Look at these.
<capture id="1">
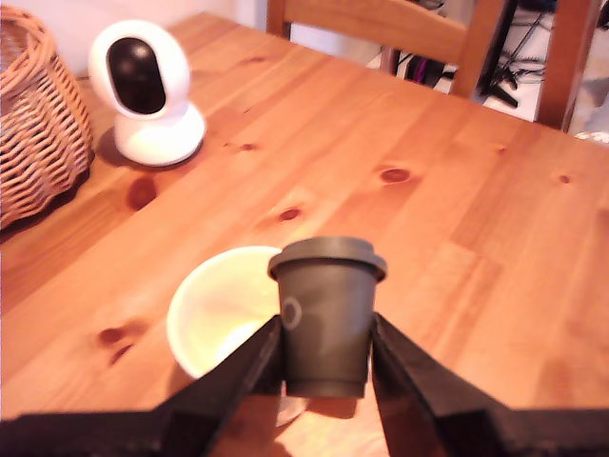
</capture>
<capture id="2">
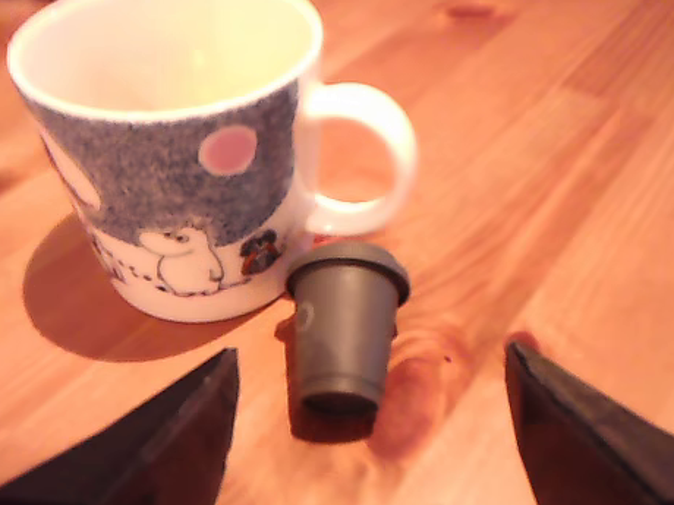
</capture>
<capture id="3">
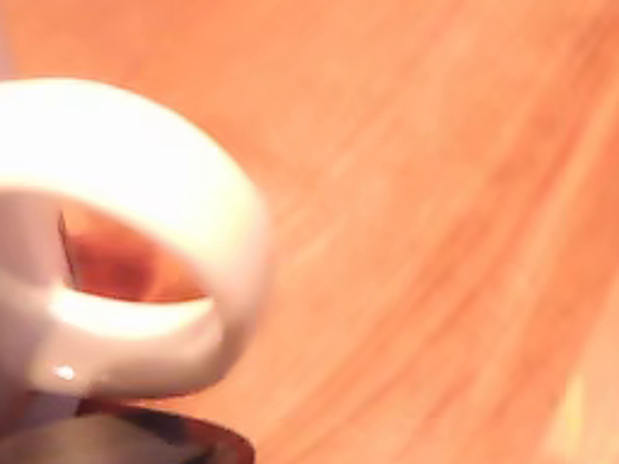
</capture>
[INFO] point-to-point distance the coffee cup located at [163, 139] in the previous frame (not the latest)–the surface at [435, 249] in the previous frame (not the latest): 11cm
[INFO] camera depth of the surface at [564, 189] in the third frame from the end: 39cm
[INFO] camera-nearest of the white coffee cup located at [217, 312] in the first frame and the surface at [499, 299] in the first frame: the white coffee cup located at [217, 312] in the first frame
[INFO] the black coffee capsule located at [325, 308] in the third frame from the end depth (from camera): 11cm
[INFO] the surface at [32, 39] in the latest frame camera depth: 22cm
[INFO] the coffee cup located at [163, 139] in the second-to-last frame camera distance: 15cm
